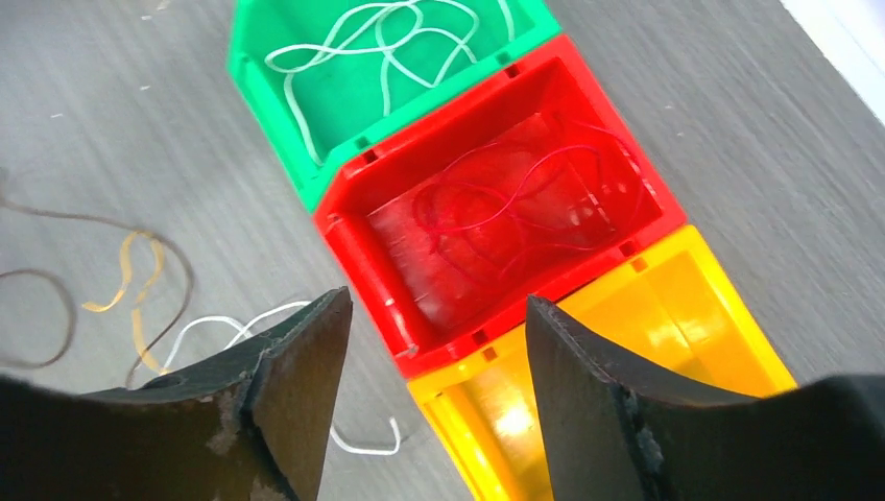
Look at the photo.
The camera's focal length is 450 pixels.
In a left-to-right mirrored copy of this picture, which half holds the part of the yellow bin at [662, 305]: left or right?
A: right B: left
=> B
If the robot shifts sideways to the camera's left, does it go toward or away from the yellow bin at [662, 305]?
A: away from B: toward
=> A
